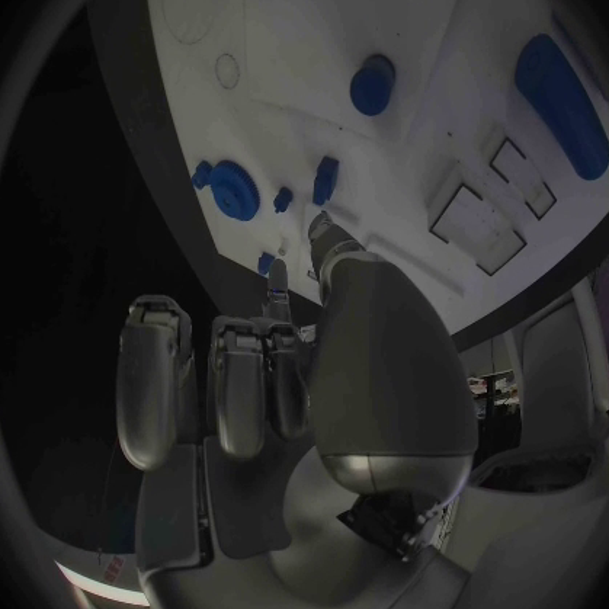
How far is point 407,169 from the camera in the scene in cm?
11.4

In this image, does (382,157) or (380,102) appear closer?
(380,102)

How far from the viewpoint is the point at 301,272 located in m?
0.26

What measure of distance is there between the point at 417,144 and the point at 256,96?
4.39 inches

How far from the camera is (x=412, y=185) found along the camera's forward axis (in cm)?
12.1

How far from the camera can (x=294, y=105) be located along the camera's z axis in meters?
0.10

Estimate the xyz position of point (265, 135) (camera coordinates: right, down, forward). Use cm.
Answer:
(-3.3, -11.3, 13.8)

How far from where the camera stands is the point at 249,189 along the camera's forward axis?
7.03 inches

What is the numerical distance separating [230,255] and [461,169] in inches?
13.22

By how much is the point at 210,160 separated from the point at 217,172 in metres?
0.02

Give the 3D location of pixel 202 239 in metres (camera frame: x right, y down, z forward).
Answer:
(-0.194, -0.099, 0.333)

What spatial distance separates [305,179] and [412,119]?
0.322ft

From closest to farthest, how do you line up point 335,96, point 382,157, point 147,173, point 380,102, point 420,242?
point 380,102 < point 335,96 < point 382,157 < point 420,242 < point 147,173

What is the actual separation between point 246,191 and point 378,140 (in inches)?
5.24

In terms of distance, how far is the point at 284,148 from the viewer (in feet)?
0.47

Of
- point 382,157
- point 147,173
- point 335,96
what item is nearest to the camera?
point 335,96

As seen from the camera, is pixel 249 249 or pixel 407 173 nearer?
pixel 407 173

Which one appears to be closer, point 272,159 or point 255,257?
point 272,159

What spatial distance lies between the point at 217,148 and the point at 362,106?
163 millimetres

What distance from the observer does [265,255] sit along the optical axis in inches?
10.69

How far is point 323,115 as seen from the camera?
0.326 ft

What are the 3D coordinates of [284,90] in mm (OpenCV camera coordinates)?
(-13, -108, 94)

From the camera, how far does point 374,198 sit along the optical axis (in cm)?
14.5
